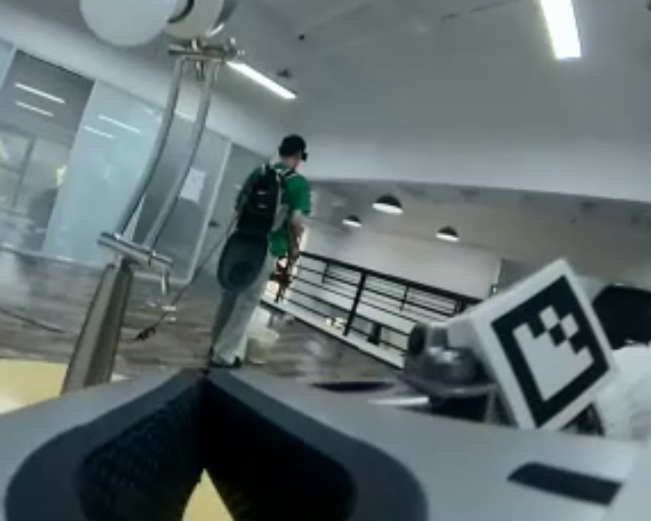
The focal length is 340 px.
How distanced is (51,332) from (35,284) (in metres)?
1.03

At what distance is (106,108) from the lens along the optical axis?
3.48 meters

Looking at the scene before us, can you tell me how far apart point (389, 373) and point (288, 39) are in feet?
14.24

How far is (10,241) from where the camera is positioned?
2.96m

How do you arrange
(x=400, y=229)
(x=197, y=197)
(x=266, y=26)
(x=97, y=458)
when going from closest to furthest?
1. (x=97, y=458)
2. (x=266, y=26)
3. (x=197, y=197)
4. (x=400, y=229)

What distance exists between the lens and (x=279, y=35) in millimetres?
4001

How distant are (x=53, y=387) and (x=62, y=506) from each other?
0.47 m

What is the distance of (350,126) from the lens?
200.93 inches

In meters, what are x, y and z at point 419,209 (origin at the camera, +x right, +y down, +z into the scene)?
(1.990, -1.038, 7.550)

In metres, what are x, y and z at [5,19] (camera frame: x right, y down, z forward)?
(-3.509, -2.777, 2.182)

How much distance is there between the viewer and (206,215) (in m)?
4.99

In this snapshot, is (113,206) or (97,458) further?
(113,206)

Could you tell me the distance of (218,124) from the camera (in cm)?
478.7

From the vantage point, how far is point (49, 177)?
3154 mm

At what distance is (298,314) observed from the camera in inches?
215.30

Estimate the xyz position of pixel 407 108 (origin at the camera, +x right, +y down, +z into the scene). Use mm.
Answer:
(1197, -1988, 4567)

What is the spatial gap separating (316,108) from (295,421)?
6019 millimetres

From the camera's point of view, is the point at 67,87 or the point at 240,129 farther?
the point at 240,129

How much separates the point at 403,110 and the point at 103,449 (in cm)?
511.0

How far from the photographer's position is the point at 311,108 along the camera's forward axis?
18.304 feet

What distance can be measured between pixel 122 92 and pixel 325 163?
126.00 inches

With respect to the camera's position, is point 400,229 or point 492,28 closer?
point 492,28

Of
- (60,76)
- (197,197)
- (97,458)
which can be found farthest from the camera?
(197,197)
